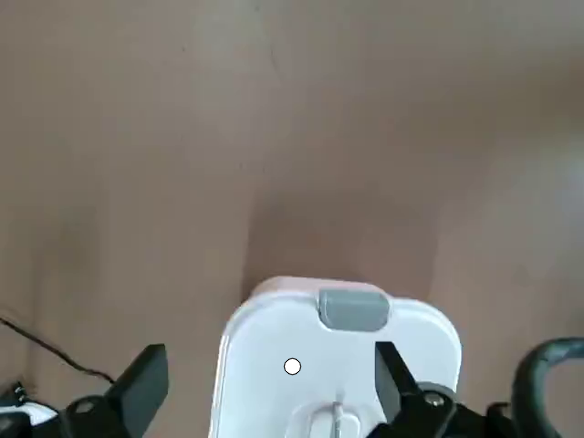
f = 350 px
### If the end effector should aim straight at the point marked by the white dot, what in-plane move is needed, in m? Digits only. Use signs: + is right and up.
(0.007, -0.097)

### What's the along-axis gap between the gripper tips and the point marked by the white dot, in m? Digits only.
0.156

